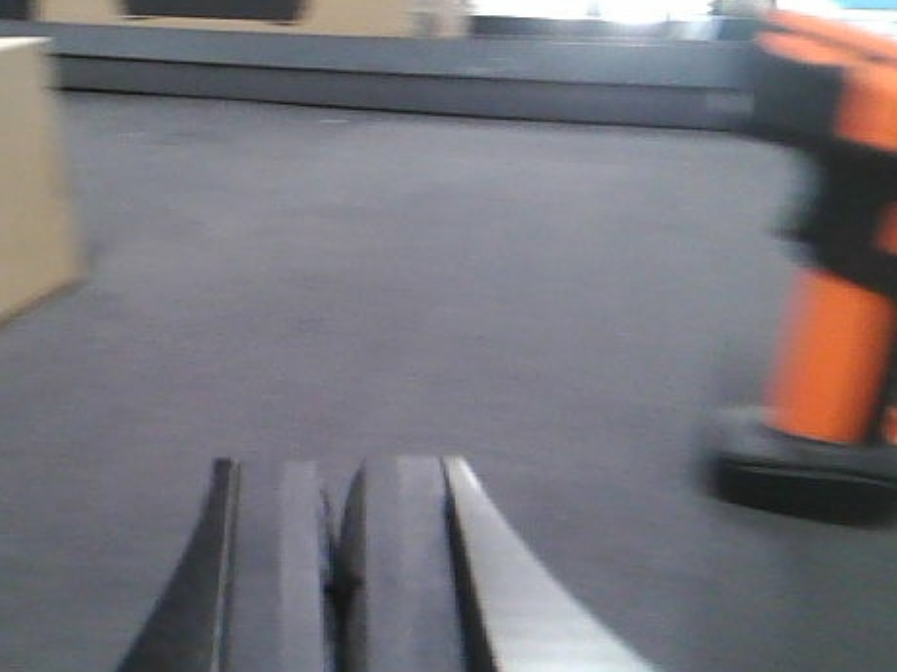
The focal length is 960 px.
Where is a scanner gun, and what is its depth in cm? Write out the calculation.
Location: (851, 274)
Edges: (812, 517), (865, 28)
Apparent span = sqrt((865 - 812)^2 + (517 - 28)^2) = 492 px
Physical span ≈ 17.9 cm
Distance from the camera = focal length * physical span / apparent span = 960 * 17.9 / 492 = 34.9 cm
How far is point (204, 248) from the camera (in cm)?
67.4
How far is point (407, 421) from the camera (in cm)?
44.5
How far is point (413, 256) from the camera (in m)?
0.642
